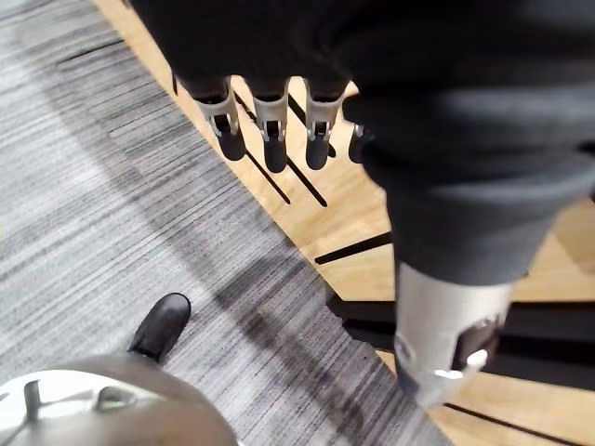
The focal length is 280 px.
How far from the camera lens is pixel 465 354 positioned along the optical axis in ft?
0.277

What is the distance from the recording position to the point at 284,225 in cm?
58.7

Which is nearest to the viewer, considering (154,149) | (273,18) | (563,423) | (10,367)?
(273,18)

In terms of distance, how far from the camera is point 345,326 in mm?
664

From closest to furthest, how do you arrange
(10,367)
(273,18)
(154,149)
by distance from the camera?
(273,18) < (10,367) < (154,149)

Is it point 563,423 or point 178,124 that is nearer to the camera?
point 563,423

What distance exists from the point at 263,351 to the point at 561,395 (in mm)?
487

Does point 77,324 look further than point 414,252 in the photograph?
Yes

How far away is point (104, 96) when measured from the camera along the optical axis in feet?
2.199

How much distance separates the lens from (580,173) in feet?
0.175

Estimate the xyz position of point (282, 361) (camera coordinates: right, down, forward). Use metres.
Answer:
(-0.050, 0.287, 0.613)

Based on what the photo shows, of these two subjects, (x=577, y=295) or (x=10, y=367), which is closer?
(x=577, y=295)

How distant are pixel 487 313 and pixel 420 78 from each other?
6.3 centimetres

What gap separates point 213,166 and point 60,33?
0.495m

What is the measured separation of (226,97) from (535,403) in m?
0.456

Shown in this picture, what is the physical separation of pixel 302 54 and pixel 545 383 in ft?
1.327

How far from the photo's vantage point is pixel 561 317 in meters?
0.252

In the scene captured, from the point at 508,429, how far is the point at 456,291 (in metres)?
0.502

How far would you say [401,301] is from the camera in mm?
90

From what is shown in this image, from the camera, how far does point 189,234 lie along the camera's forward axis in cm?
63.2

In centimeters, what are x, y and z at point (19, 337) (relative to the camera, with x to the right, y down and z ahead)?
(-51.3, 19.2, 49.7)

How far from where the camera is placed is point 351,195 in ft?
1.198

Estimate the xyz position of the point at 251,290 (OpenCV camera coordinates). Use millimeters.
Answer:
(-122, 135, 634)
